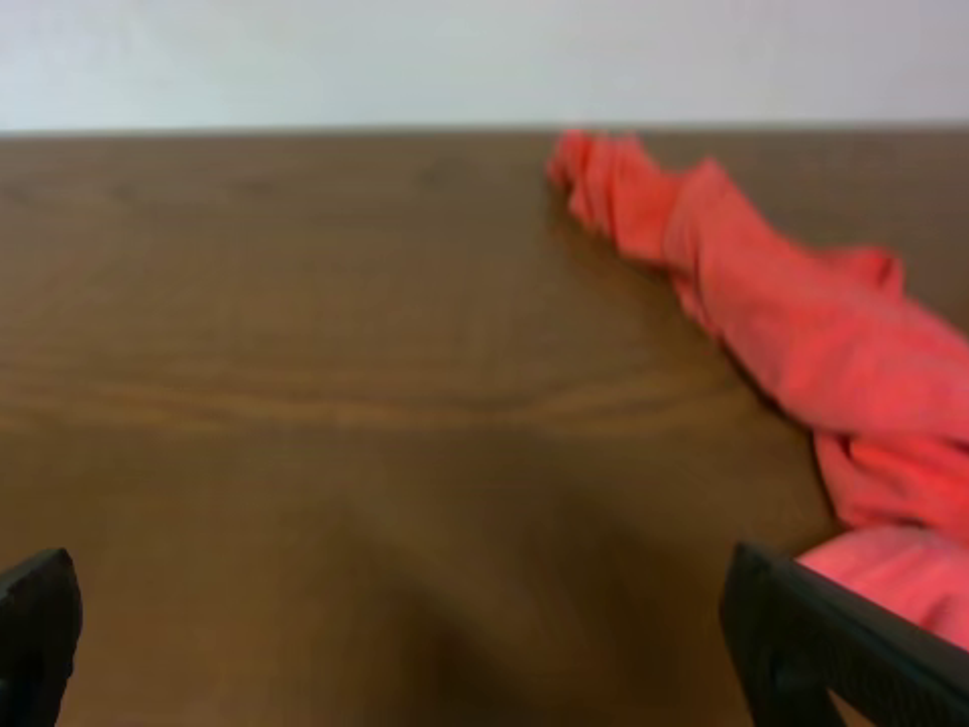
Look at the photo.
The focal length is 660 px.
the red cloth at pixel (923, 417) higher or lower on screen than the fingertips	higher
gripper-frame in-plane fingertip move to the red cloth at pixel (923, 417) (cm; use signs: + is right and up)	(22, -6)
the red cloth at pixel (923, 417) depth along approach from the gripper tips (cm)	17
